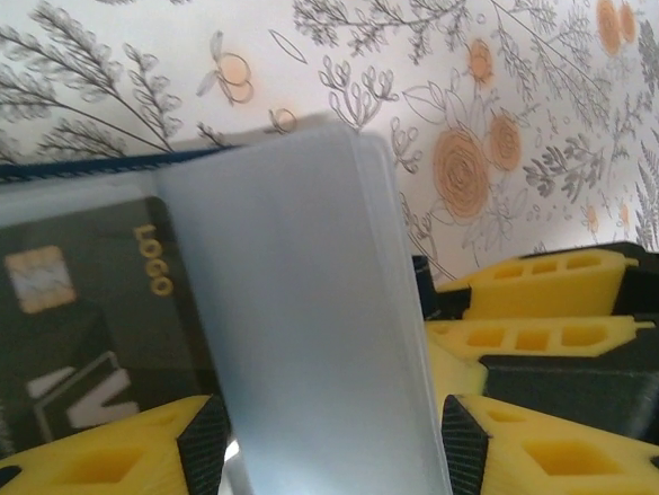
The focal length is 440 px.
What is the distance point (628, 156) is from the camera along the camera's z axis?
320 mm

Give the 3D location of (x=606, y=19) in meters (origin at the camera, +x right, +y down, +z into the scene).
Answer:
(0.190, -0.156, 0.303)

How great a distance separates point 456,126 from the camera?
18.7 cm

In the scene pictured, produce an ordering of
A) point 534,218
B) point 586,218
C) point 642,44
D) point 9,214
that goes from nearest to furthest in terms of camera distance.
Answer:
point 9,214 < point 534,218 < point 586,218 < point 642,44

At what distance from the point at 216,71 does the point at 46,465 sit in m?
0.098

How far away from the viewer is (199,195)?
0.321 feet

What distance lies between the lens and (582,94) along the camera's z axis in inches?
10.74

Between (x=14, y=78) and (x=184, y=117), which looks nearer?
(x=14, y=78)

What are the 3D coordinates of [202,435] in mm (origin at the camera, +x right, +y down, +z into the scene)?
(-23, 35, 80)

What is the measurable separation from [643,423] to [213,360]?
0.319 ft

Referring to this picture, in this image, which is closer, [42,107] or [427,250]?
[42,107]

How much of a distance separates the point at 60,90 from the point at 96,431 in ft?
0.235

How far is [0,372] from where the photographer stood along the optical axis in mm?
80

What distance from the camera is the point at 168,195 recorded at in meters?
0.103

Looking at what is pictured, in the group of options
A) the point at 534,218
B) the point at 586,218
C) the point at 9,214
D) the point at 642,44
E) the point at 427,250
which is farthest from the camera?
the point at 642,44

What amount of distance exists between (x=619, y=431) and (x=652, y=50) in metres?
0.395

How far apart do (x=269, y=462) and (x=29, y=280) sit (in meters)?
0.069

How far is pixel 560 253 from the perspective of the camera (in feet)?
0.515

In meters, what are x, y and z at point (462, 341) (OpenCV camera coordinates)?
(0.037, 0.026, 0.122)

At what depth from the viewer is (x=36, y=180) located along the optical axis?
0.297ft

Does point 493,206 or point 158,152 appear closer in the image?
point 158,152

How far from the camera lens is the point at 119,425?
7.5 cm

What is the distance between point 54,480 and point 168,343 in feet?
0.138
